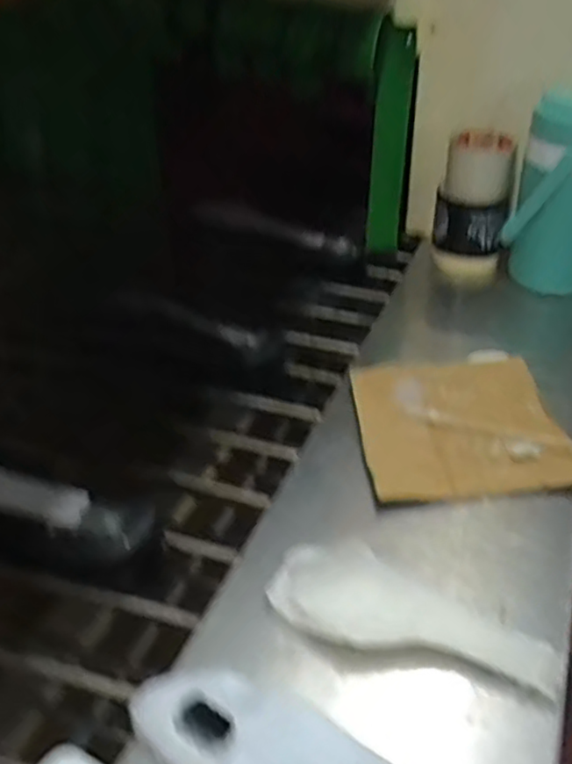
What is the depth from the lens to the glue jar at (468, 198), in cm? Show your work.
Edge pixels: (485, 129), (457, 284)
Real span across the line of sight ≈ 19.7 cm
Apparent span = √((485 - 457)² + (284 - 129)²) = 158 px
Focal length ≈ 710 px
Depth = focal length · real span / apparent span = 710 · 19.7 / 158 = 88.5 cm
